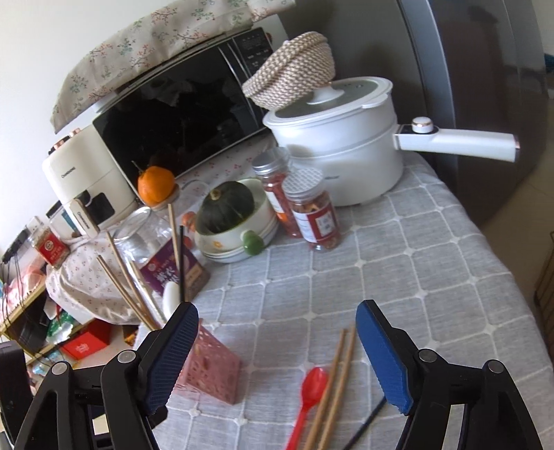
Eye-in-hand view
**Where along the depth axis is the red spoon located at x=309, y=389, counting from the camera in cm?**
23.9 cm.

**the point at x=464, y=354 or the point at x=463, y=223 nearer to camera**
The point at x=464, y=354 is closest.

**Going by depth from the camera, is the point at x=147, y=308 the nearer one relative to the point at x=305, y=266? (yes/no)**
Yes.

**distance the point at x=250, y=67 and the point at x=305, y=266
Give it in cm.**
45.7 cm or so.

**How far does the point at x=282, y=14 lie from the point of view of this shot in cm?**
I'd say 61.5 cm.

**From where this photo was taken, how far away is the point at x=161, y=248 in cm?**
36.9 cm or so.

